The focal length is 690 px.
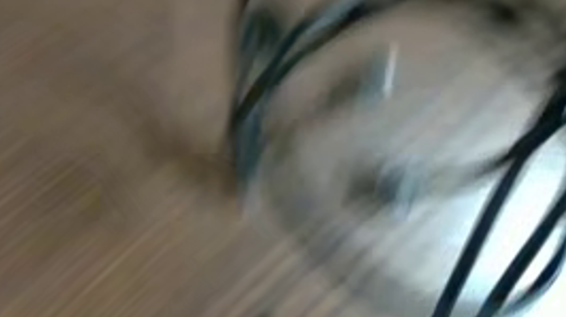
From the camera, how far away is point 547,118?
1.065 ft

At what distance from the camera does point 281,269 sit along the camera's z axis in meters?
0.267

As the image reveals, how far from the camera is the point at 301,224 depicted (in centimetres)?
27.2

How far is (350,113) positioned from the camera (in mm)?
286

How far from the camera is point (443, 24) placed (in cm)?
31.0

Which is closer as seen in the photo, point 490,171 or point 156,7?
point 156,7

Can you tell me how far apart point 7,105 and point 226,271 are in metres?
0.088

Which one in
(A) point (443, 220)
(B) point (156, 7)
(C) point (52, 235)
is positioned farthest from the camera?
(A) point (443, 220)

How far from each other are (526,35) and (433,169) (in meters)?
0.090

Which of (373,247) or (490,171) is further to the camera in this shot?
(490,171)

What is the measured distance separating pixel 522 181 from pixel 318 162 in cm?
10.5

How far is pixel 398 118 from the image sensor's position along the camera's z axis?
0.966 feet

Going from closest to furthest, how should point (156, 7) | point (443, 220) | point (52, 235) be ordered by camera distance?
point (52, 235) → point (156, 7) → point (443, 220)

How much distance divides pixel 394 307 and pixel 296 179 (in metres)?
0.067

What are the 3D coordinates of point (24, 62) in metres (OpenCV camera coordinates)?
(-0.080, -0.030, 0.248)

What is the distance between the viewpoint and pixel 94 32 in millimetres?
257

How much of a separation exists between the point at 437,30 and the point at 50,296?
0.187 metres

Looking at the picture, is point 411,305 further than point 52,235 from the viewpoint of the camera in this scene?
Yes

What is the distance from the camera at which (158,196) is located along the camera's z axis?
0.256 meters

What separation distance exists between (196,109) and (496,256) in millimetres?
145

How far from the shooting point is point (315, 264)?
27.2cm

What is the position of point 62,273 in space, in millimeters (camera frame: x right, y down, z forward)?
(-69, 38, 242)

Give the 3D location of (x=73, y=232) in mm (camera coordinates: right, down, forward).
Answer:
(-66, 25, 245)
